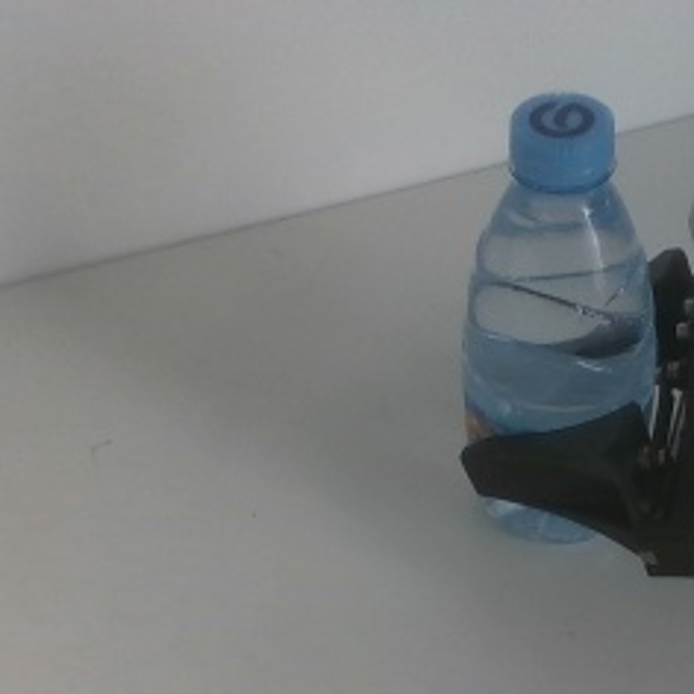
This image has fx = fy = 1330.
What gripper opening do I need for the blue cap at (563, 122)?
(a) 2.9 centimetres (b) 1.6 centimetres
a

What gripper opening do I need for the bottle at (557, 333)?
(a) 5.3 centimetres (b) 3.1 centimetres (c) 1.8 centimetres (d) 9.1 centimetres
a

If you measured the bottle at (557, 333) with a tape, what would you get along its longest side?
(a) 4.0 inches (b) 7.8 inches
a

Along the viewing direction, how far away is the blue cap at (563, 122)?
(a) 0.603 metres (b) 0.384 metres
b

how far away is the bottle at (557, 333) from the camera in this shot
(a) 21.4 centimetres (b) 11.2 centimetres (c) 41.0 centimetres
c

